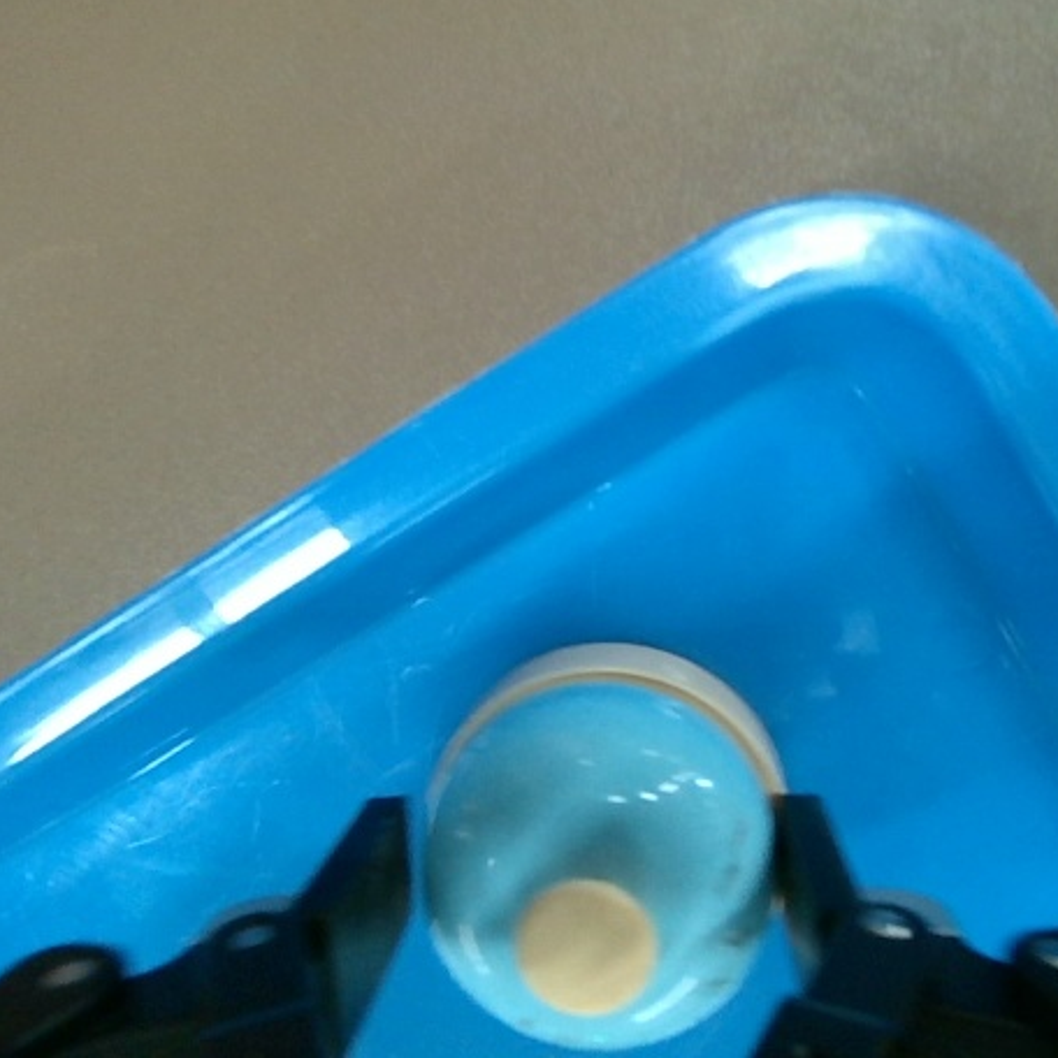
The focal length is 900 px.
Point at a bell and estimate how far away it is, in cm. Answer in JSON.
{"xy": [599, 875], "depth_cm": 12.8}
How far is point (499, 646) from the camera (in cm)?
16.7
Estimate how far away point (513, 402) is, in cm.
13.0
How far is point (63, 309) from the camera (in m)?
0.167
